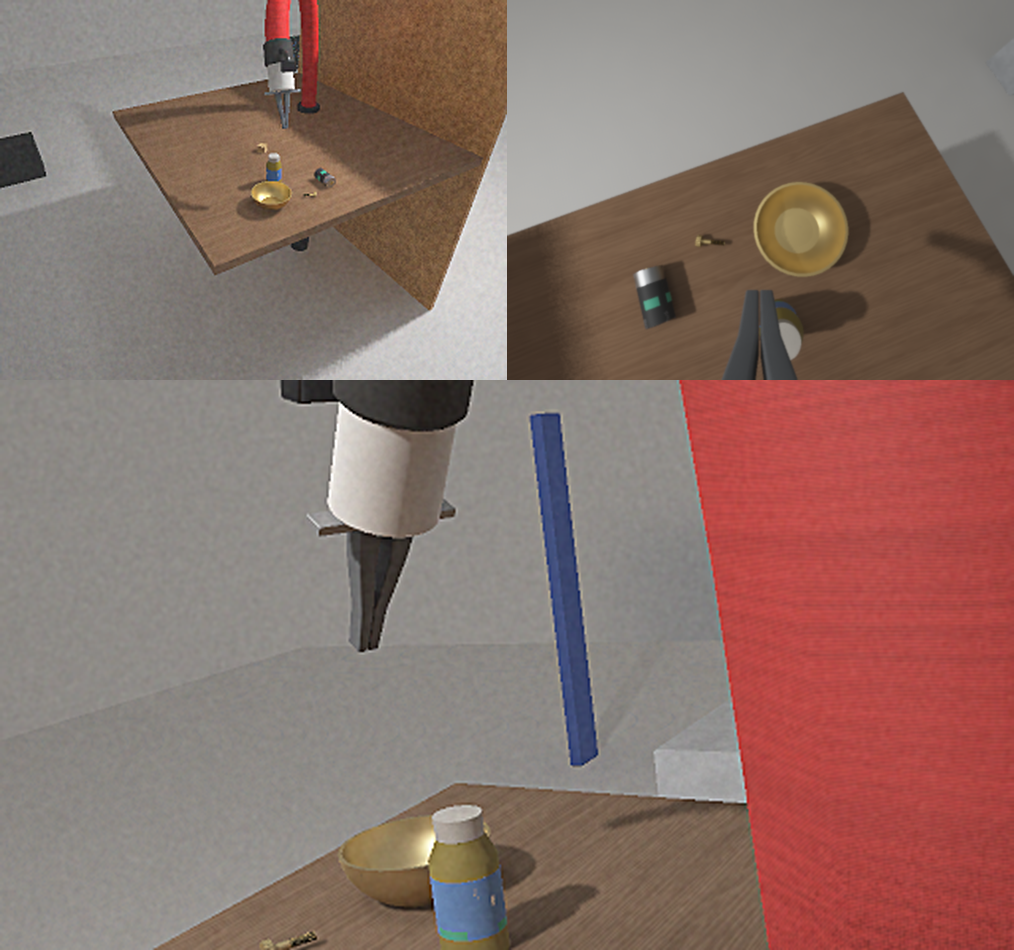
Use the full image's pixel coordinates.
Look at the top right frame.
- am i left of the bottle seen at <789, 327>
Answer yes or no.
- Yes
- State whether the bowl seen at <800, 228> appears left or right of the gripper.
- Right
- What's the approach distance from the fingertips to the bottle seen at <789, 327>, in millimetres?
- Around 71 mm
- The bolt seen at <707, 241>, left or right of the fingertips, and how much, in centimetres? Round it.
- Left: 6 cm
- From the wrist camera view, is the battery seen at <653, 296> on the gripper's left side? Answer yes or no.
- Yes
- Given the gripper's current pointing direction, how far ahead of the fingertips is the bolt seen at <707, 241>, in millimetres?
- Around 177 mm
